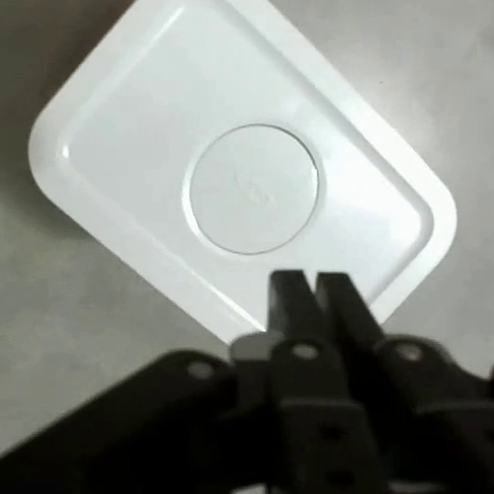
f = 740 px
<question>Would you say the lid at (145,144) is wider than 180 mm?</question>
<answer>no</answer>
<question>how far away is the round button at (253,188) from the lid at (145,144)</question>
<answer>About 44 mm, straight-line.</answer>
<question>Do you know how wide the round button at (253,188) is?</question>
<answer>Somewhere near 49 mm.</answer>
